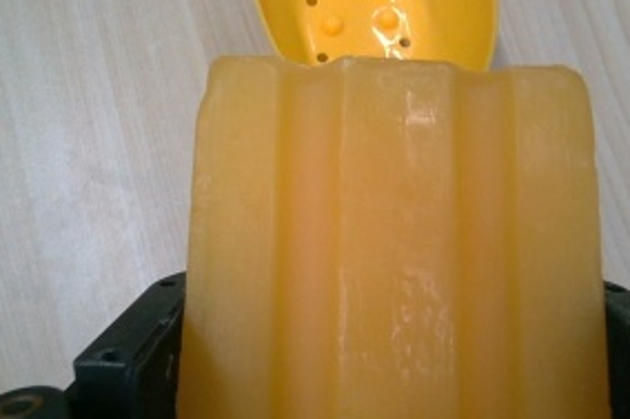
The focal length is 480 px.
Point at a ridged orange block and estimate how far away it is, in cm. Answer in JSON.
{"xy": [395, 397], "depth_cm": 7.1}
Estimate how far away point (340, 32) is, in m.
0.19
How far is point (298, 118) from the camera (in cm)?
7.9
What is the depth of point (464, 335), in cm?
7.5
